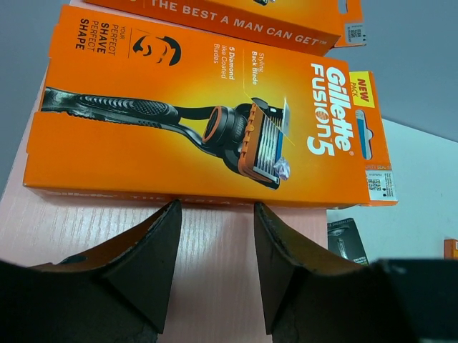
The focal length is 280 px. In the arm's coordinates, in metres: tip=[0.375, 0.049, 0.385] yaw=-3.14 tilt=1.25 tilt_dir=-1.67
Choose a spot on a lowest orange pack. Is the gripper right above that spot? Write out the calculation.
Lowest orange pack: pixel (156, 111)
Where the gripper would land: (218, 207)
Offset right in the picture ≈ -0.037 m
Offset up in the picture ≈ 0.043 m
Picture right, in the arm's axes = (cos(yaw), sin(yaw)) = (cos(-3.14), sin(-3.14)) = (-1.000, -0.002)
Picture up, in the arm's axes = (-sin(yaw), cos(yaw)) = (0.002, -1.000)
Move = offset right × picture right + offset up × picture up = -0.037 × (-1.000, -0.002) + 0.043 × (0.002, -1.000) = (0.037, -0.043) m
New position = tip + move = (0.375, 0.049) + (0.037, -0.043) = (0.412, 0.006) m
Distance to move = √(0.037² + (-0.043)²) = 0.057 m
Lined up (within 0.02 m)? 0.057 ≥ 0.02, so no
